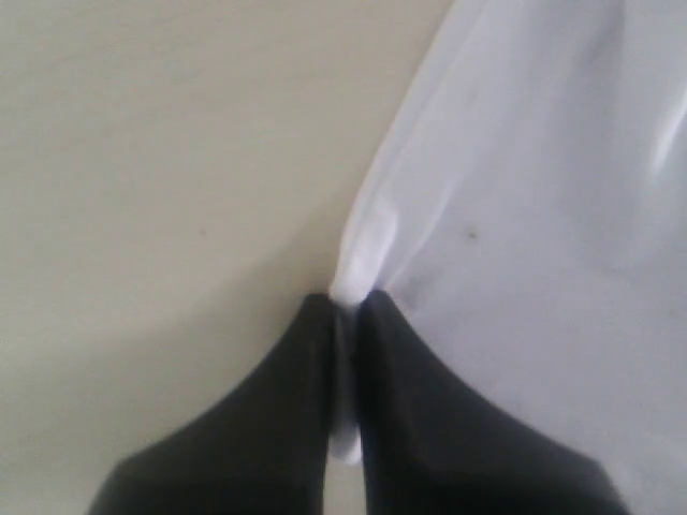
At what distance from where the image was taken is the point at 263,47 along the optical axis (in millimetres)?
98

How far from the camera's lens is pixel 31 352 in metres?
0.11

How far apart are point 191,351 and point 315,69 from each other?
0.214 feet

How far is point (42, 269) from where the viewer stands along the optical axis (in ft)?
0.34

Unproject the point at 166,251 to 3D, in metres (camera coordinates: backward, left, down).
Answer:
(-0.107, 0.035, 0.004)

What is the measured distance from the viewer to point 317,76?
101 millimetres

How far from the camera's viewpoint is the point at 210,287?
112 millimetres

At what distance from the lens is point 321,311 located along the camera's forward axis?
0.11m

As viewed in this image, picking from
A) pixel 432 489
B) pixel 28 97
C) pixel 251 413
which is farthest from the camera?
pixel 28 97

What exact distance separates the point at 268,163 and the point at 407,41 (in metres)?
0.04

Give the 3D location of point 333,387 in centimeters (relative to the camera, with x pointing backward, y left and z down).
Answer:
(-12.0, 0.2, 3.5)

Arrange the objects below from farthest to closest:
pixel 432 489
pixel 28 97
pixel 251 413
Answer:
pixel 28 97 > pixel 251 413 > pixel 432 489

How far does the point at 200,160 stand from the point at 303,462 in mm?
62

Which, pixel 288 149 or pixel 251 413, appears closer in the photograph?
pixel 251 413

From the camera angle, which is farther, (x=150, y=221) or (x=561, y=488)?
(x=150, y=221)

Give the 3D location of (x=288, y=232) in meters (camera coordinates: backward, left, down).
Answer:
(-0.111, 0.011, 0.000)

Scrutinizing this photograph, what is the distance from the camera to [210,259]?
0.360 feet

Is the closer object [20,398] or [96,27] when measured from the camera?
[96,27]

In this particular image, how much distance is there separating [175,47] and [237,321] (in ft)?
0.19

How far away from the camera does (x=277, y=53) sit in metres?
0.10

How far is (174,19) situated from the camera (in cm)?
9.4

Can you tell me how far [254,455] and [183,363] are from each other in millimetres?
62
